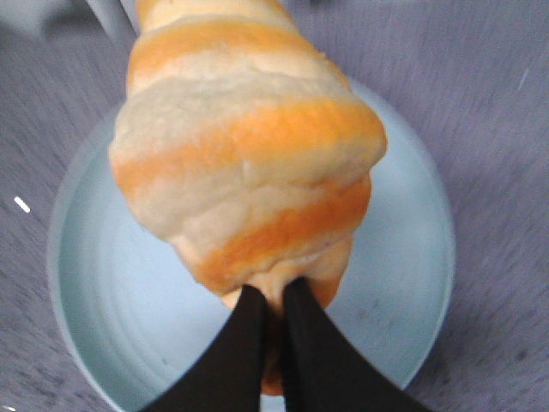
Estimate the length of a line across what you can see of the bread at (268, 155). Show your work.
Physical span ≈ 7.4 cm
Edges: (116, 127), (369, 175)
Span in the image = √((369 - 116)² + (175 - 127)²) = 258 px
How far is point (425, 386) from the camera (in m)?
0.216
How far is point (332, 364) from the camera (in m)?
0.074
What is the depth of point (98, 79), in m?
0.293
